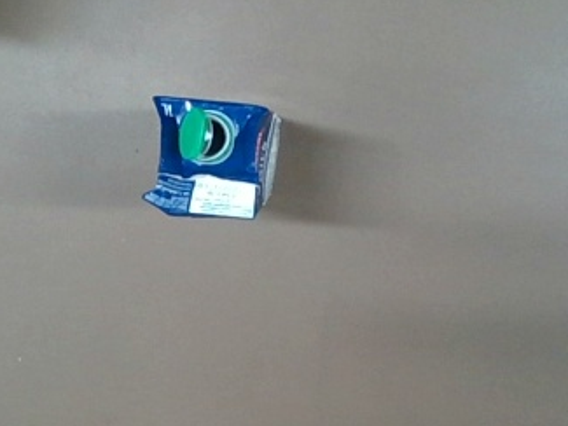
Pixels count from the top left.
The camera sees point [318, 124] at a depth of 59.9 cm.
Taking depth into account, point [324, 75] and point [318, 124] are 4.2 cm apart.
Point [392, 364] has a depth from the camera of 62.0 cm.
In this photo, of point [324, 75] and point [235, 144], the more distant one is point [324, 75].
